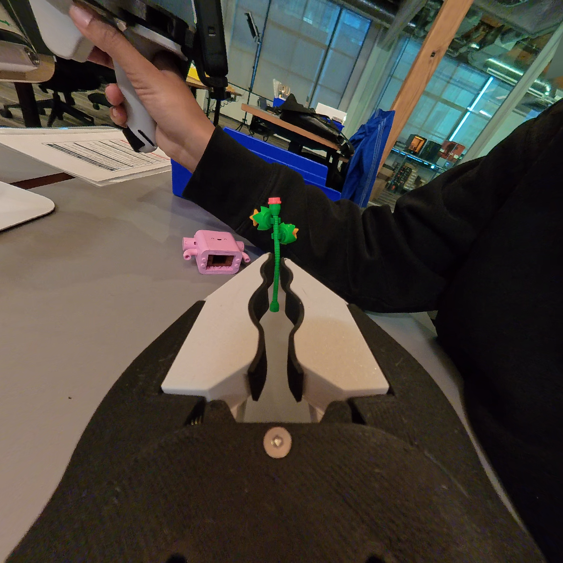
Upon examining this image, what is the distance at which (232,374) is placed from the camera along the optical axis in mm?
68

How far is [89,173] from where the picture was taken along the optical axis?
1.211ft

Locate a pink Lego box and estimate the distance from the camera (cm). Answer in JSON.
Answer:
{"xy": [217, 251], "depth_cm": 26.5}

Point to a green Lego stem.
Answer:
[276,274]

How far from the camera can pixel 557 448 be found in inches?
7.08

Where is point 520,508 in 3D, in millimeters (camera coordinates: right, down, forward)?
(187, 178, 185)

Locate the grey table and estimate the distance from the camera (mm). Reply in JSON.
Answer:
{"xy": [76, 289], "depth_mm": 207}

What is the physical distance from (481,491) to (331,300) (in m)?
0.064

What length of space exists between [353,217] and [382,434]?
294 millimetres

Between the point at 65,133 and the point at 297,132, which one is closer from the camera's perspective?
the point at 65,133

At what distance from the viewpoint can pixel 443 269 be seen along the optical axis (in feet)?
1.020

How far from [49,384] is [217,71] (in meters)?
0.296

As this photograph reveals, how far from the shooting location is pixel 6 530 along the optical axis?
105 millimetres

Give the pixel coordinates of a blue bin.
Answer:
[274,158]

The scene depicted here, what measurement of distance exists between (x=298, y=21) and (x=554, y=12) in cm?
435.8

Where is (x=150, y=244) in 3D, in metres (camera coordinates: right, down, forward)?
(-0.160, -0.044, 0.288)

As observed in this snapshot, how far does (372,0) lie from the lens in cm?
411.9

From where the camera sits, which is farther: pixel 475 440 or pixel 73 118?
pixel 73 118

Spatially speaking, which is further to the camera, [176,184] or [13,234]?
[176,184]

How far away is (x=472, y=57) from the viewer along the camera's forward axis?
4143mm

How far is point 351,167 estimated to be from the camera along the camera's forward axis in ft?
6.242
